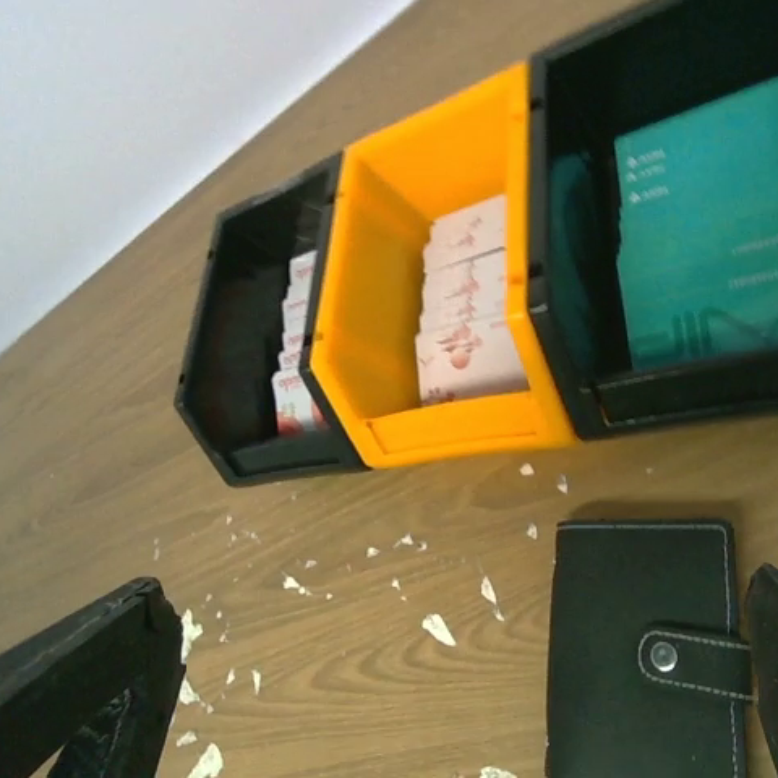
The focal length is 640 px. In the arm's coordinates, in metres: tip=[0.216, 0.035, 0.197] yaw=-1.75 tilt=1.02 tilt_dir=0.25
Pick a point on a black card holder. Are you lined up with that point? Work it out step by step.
Black card holder: at (647, 655)
Where the gripper would land, going straight down: (734, 646)
Offset right in the picture: about -0.032 m
Offset up in the picture: about -0.002 m
Picture right, in the arm's axes = (cos(yaw), sin(yaw)) = (cos(-1.75), sin(-1.75)) = (-0.178, -0.984)
Picture up, in the arm's axes = (-sin(yaw), cos(yaw)) = (0.984, -0.178)
Move = offset right * picture right + offset up * picture up = -0.032 * (-0.178, -0.984) + (-0.002) * (0.984, -0.178) = (0.004, 0.032) m
Target = tip + move = (0.216, 0.035) + (0.004, 0.032) = (0.220, 0.067) m
Distance to move = sqrt(0.004^2 + 0.032^2) = 0.032 m
Lined up (within 0.02 m)? 0.032 >= 0.02, so no
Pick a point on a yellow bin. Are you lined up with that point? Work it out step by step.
Yellow bin: at (456, 153)
Where the gripper would land, going straight down: (734, 646)
Offset right in the picture: about -0.091 m
Offset up in the picture: about 0.252 m
Picture right, in the arm's axes = (cos(yaw), sin(yaw)) = (cos(-1.75), sin(-1.75)) = (-0.178, -0.984)
Picture up, in the arm's axes = (-sin(yaw), cos(yaw)) = (0.984, -0.178)
Move = offset right * picture right + offset up * picture up = -0.091 * (-0.178, -0.984) + 0.252 * (0.984, -0.178) = (0.264, 0.045) m
Target = tip + move = (0.216, 0.035) + (0.264, 0.045) = (0.480, 0.080) m
Distance to move = sqrt(0.264^2 + 0.045^2) = 0.268 m
Lined up (within 0.02 m)? 0.268 >= 0.02, so no
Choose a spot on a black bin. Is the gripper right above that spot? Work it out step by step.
Black bin: at (226, 404)
Where the gripper would land, going straight down: (734, 646)
Offset right in the picture: about -0.275 m
Offset up in the picture: about 0.151 m
Picture right, in the arm's axes = (cos(yaw), sin(yaw)) = (cos(-1.75), sin(-1.75)) = (-0.178, -0.984)
Picture up, in the arm's axes = (-sin(yaw), cos(yaw)) = (0.984, -0.178)
Move = offset right * picture right + offset up * picture up = -0.275 * (-0.178, -0.984) + 0.151 * (0.984, -0.178) = (0.198, 0.244) m
Target = tip + move = (0.216, 0.035) + (0.198, 0.244) = (0.414, 0.279) m
Distance to move = sqrt(0.198^2 + 0.244^2) = 0.314 m
Lined up (within 0.02 m)? 0.314 >= 0.02, so no
